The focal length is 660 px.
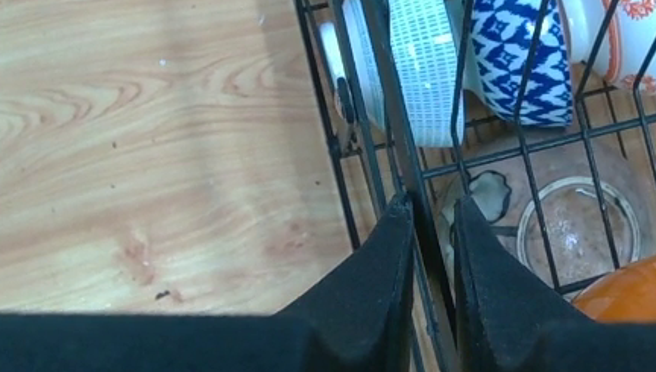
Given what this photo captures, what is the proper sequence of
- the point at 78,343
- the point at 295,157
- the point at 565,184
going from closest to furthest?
the point at 78,343 < the point at 565,184 < the point at 295,157

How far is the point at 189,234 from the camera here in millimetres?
411

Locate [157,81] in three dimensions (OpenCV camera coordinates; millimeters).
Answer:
(-101, -64, 411)

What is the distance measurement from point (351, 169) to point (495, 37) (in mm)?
138

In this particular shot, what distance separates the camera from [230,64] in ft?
1.348

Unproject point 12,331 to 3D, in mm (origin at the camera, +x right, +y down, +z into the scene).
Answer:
(-16, 8, 38)

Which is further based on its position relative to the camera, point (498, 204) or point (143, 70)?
point (143, 70)

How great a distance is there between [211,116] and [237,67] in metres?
0.033

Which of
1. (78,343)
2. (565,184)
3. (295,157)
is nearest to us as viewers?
(78,343)

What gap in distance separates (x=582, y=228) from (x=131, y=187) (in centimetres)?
26.0

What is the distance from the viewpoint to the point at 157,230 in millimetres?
411

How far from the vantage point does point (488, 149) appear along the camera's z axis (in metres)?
0.374

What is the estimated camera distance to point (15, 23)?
0.412 m

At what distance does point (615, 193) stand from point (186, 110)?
255 mm

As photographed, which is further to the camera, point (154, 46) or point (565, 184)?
point (154, 46)

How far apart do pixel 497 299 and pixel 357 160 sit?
324 mm

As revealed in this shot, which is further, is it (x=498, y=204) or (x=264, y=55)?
(x=264, y=55)

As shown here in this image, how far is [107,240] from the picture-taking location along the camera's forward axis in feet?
1.349

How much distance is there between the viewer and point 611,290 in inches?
6.81

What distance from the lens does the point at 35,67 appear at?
1.351ft

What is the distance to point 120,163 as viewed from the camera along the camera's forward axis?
41.1 cm

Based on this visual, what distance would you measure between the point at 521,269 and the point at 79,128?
36.2 centimetres

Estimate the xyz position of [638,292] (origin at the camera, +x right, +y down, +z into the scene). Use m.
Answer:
(0.082, 0.028, 0.165)
